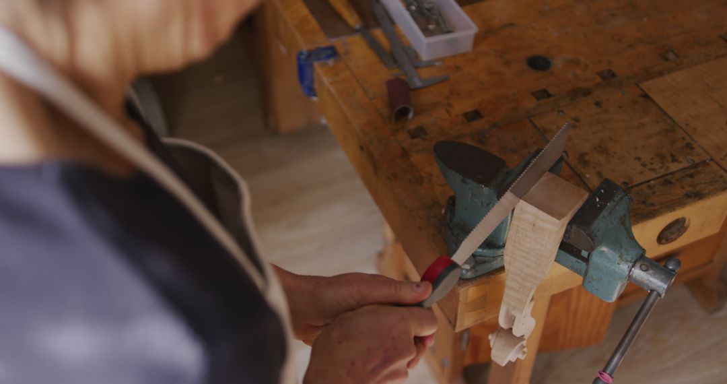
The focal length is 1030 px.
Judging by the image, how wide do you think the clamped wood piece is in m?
0.055 metres.

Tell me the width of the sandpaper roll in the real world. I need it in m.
0.029 metres.

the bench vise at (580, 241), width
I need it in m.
0.140 metres.

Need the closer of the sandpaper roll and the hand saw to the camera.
The hand saw.

